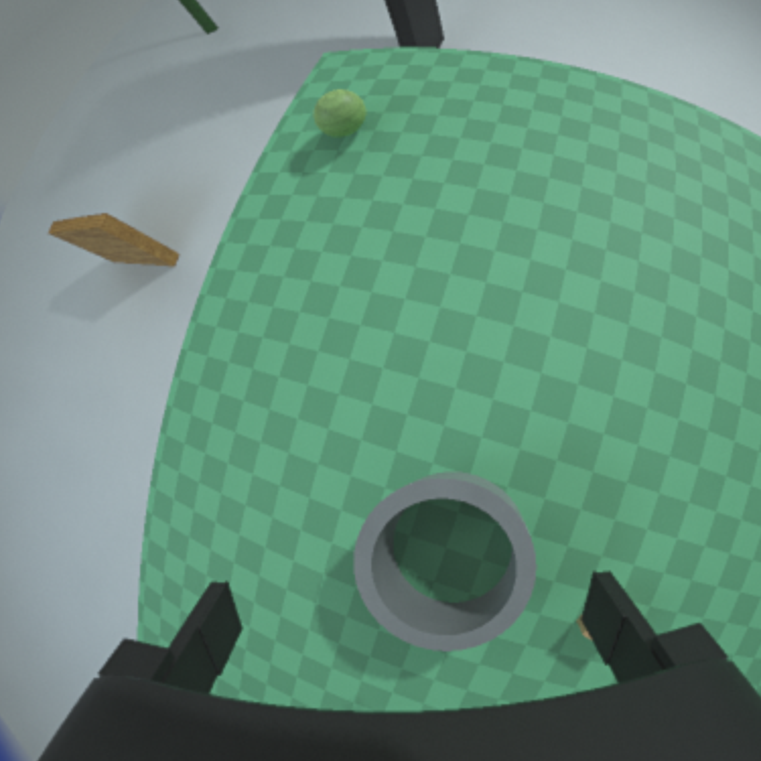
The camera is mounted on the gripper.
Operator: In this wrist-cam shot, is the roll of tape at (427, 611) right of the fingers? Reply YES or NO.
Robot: YES
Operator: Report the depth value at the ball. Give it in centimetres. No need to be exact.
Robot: 23
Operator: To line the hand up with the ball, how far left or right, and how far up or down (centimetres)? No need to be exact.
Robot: left by 5 and up by 25
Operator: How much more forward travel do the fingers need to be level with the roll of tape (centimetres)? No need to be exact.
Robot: 10
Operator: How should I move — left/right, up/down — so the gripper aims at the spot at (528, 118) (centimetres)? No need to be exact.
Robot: right by 10 and up by 25
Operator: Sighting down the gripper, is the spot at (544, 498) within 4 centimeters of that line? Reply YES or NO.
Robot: NO
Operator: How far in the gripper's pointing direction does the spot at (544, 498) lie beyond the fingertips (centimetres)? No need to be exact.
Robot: 12
